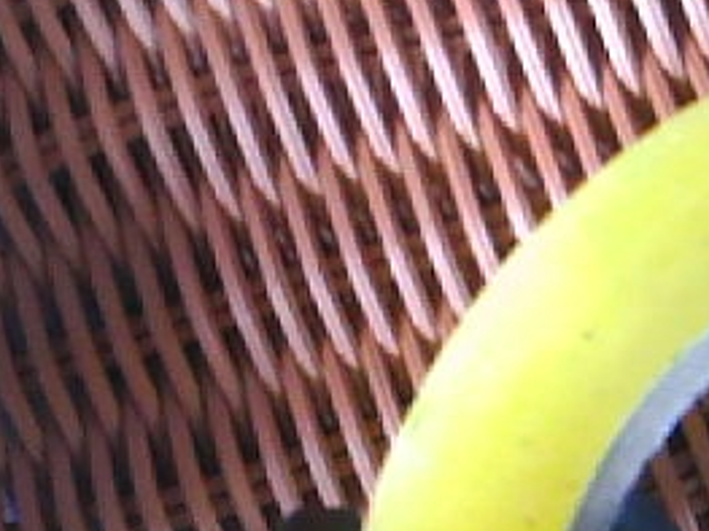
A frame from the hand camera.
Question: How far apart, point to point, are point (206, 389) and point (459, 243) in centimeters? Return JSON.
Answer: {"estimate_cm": 4.1}

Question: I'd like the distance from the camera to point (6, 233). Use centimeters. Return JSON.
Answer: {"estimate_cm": 19.4}

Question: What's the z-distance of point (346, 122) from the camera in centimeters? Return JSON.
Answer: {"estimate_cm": 18.2}

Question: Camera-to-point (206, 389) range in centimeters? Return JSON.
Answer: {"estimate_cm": 18.7}

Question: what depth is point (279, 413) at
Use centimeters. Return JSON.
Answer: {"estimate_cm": 18.5}

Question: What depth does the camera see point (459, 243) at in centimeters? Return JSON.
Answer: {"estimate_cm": 17.8}

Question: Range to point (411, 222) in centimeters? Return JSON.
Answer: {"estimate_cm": 18.1}

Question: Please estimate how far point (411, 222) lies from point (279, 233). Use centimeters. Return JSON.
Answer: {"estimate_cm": 1.8}

